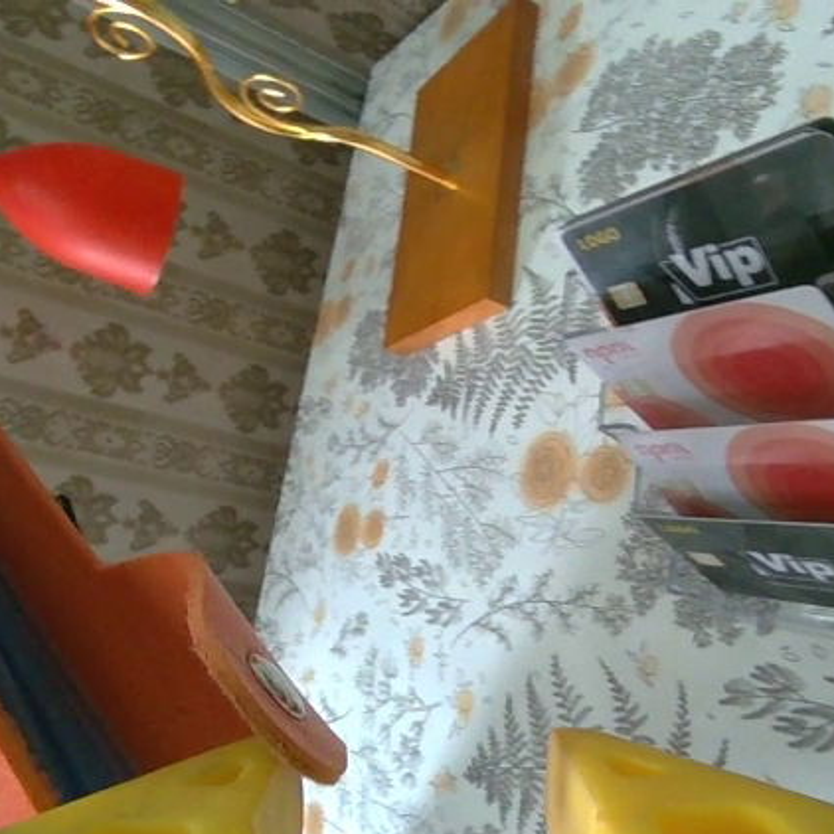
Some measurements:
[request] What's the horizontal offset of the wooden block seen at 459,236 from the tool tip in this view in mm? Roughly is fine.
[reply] 30 mm to the right
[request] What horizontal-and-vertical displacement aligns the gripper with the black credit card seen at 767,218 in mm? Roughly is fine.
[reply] 86 mm to the right; 49 mm up
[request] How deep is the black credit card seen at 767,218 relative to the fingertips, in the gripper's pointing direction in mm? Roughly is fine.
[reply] 125 mm
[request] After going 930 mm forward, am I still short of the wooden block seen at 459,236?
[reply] No
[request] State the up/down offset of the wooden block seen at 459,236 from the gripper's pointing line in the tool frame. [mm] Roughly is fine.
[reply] 2 mm up
